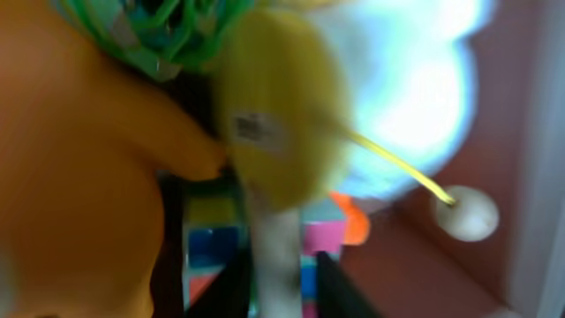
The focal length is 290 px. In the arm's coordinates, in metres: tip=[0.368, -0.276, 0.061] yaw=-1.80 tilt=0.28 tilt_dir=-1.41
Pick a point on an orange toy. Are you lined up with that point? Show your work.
Orange toy: pixel (94, 129)
Spot straight below the gripper: (281, 261)
Error right in the picture ≈ -0.050 m
Error up in the picture ≈ 0.045 m
Picture right, in the arm's axes = (cos(yaw), sin(yaw)) = (cos(-1.80), sin(-1.80)) = (-0.227, -0.974)
Picture up, in the arm's axes = (-sin(yaw), cos(yaw)) = (0.974, -0.227)
Move = error right × picture right + error up × picture up = -0.050 × (-0.227, -0.974) + 0.045 × (0.974, -0.227) = (0.055, 0.038) m
New position = tip + move = (0.368, -0.276) + (0.055, 0.038) = (0.423, -0.238) m
Distance to move = √(0.055² + 0.038²) = 0.067 m
Lined up (within 0.02 m)? 0.067 ≥ 0.02, so no
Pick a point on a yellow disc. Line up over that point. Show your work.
Yellow disc: pixel (279, 80)
Spot straight below the gripper: (281, 261)
Error right in the picture ≈ -0.001 m
Error up in the picture ≈ 0.058 m
Picture right, in the arm's axes = (cos(yaw), sin(yaw)) = (cos(-1.80), sin(-1.80)) = (-0.227, -0.974)
Picture up, in the arm's axes = (-sin(yaw), cos(yaw)) = (0.974, -0.227)
Move = error right × picture right + error up × picture up = -0.001 × (-0.227, -0.974) + 0.058 × (0.974, -0.227) = (0.057, -0.012) m
New position = tip + move = (0.368, -0.276) + (0.057, -0.012) = (0.425, -0.288) m
Distance to move = √(0.057² + (-0.012)²) = 0.058 m
Lined up before the move (within 0.02 m)? 0.058 ≥ 0.02, so no
